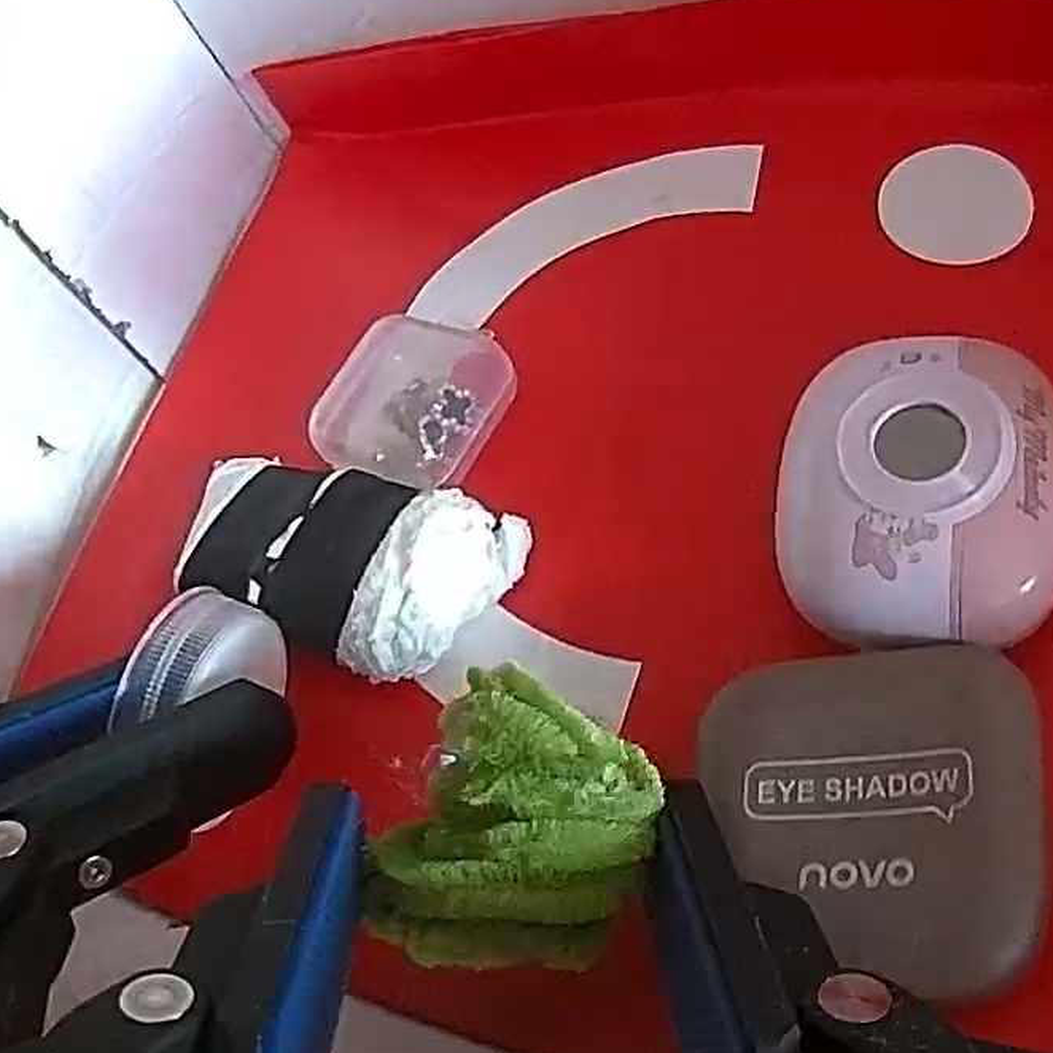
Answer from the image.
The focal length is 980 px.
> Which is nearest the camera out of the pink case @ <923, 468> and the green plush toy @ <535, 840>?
the green plush toy
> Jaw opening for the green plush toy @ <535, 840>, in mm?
25 mm
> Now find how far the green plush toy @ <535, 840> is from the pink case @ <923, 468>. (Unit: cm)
7.4 cm
